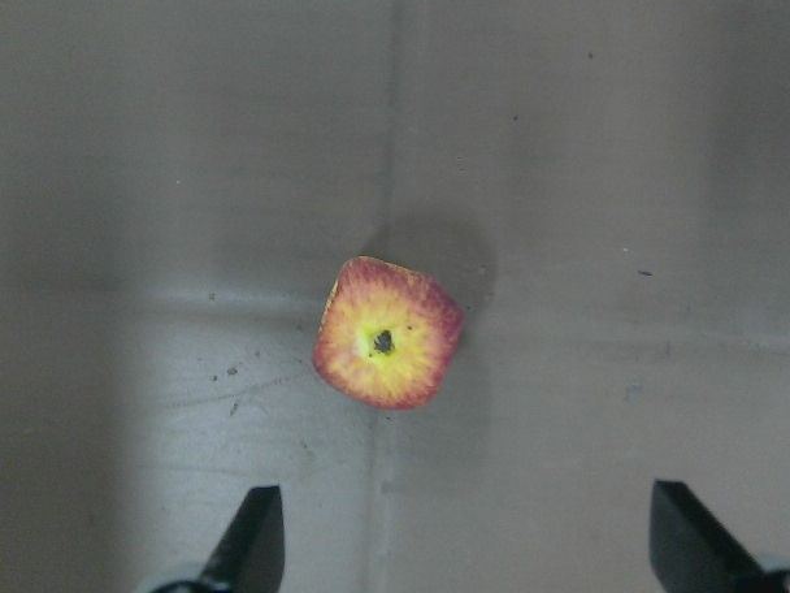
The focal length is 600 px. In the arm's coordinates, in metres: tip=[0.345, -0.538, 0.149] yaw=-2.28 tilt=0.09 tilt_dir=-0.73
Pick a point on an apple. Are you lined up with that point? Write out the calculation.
Apple: pixel (391, 325)
Going straight down, the gripper lands at: (444, 389)
Offset right in the picture ≈ -0.022 m
Offset up in the picture ≈ 0.040 m
Picture right, in the arm's axes = (cos(yaw), sin(yaw)) = (cos(-2.28), sin(-2.28)) = (-0.651, -0.759)
Picture up, in the arm's axes = (-sin(yaw), cos(yaw)) = (0.759, -0.651)
Move = offset right × picture right + offset up × picture up = -0.022 × (-0.651, -0.759) + 0.040 × (0.759, -0.651) = (0.045, -0.009) m
New position = tip + move = (0.345, -0.538) + (0.045, -0.009) = (0.390, -0.547) m
Length of the move = √(0.045² + (-0.009)²) = 0.046 m
Lined up (within 0.02 m)? 0.046 ≥ 0.02, so no
